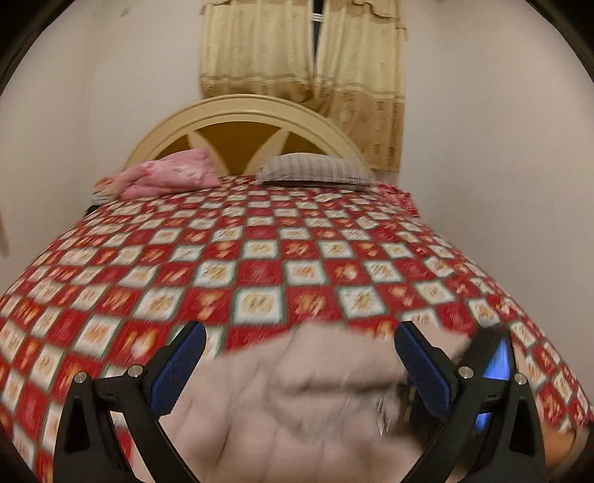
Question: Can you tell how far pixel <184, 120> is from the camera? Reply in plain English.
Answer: From the lens, pixel <184, 120> is about 111.0 cm away.

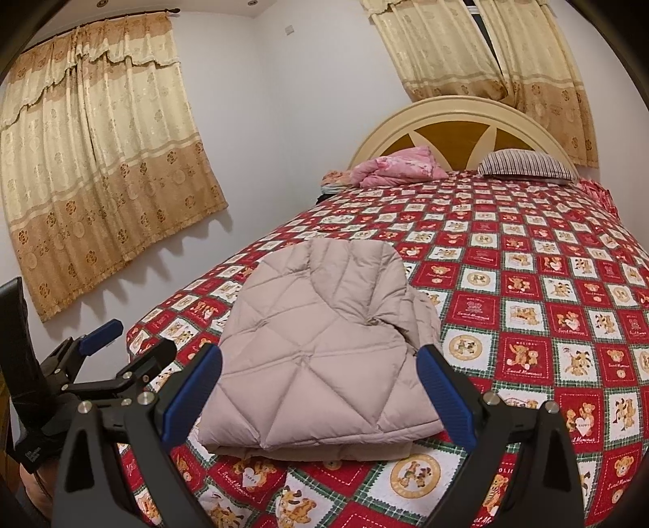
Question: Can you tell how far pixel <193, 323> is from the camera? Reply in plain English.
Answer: From the lens, pixel <193, 323> is about 52.4 cm away.

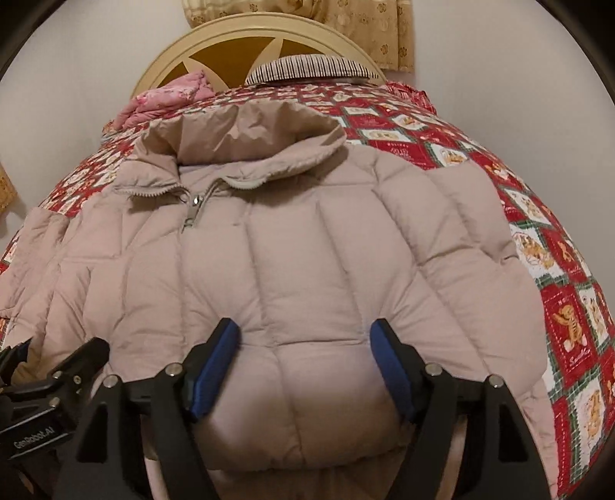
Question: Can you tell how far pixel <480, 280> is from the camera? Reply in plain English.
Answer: From the lens, pixel <480, 280> is about 10.4 cm away.

